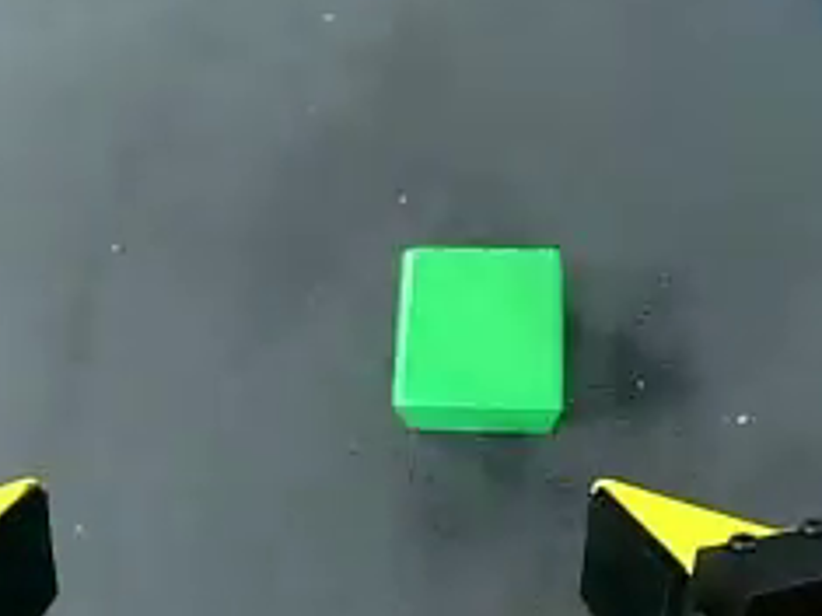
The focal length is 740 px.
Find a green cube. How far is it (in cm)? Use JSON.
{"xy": [480, 309], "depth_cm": 12.9}
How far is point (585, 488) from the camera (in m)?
0.140
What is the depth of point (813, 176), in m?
0.156
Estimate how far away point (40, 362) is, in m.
0.176
